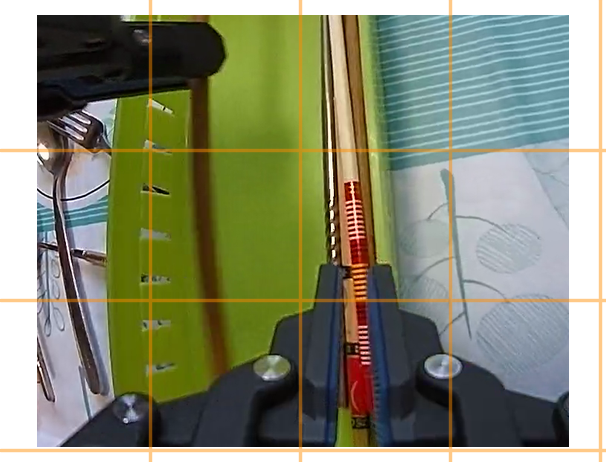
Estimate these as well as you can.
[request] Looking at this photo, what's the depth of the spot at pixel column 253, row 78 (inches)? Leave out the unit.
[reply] 8.4
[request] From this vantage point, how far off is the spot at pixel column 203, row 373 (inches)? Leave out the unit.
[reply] 8.3
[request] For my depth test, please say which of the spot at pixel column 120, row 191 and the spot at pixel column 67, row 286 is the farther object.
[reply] spot at pixel column 67, row 286
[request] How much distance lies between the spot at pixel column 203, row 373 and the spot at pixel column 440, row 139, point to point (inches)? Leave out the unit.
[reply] 6.0
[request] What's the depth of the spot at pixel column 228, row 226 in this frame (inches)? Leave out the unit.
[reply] 8.3
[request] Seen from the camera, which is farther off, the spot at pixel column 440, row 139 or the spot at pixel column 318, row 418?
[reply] spot at pixel column 440, row 139
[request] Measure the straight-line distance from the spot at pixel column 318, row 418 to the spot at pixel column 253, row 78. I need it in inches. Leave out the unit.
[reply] 6.9
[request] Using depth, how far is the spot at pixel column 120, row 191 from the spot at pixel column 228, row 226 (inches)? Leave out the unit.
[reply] 2.1
